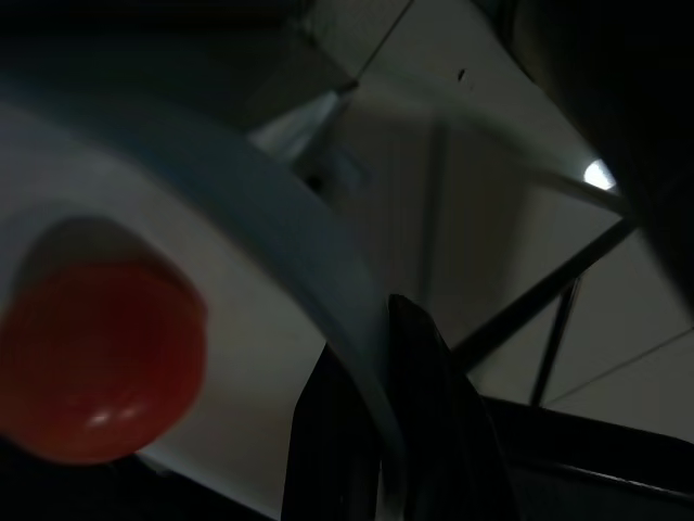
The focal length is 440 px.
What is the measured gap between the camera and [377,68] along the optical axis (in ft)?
2.060

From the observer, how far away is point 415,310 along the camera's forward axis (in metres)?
0.084

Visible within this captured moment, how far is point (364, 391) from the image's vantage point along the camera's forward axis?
0.232ft

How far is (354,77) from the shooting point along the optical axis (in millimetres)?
644

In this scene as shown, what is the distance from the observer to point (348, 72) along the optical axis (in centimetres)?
64.2

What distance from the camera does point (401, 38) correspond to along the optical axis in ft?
1.960

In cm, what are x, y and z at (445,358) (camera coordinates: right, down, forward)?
(1.6, 1.7, 7.4)

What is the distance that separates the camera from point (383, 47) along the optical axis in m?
0.610

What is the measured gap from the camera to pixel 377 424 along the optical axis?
0.071m

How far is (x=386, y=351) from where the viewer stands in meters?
0.076
